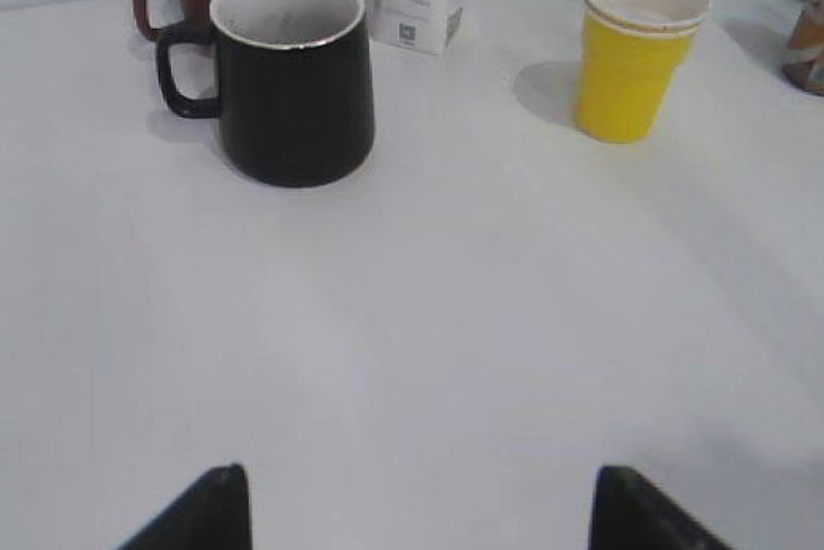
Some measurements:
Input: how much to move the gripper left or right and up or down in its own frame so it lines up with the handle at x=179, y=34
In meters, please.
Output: Shift 0.121 m to the left and 0.061 m up.
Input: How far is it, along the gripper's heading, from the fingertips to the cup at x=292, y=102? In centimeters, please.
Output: Looks like 31.2 cm.
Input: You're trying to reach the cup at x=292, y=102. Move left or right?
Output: Pretty sure it's left.
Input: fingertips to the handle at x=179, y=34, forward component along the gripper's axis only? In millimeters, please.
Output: Around 339 mm to go.
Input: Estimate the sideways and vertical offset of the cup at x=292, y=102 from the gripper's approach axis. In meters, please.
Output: The sideways and vertical offset from the gripper's axis to the cup at x=292, y=102 is 0.060 m to the left and 0.029 m up.
